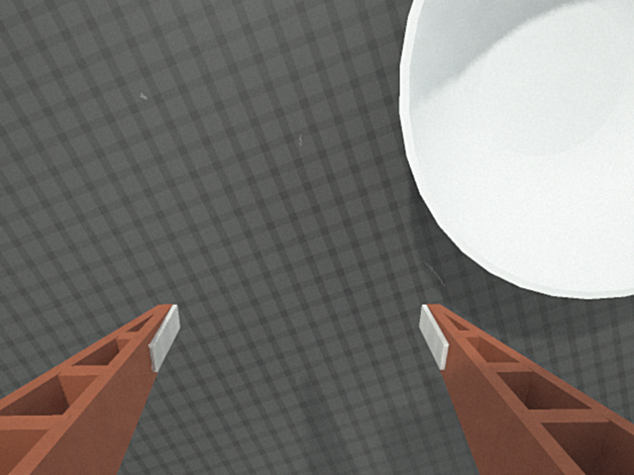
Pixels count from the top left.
the point at (x=538, y=9) or the point at (x=242, y=377) nearer to camera
=> The point at (x=538, y=9)
Q: distance between the bowl @ (x=527, y=137) and the point at (x=174, y=138)?
=> 16.5 centimetres
Would you say the bowl @ (x=527, y=137) is behind the point at (x=347, y=298), depth-wise, from the camera's view? Answer yes or no.
=> No
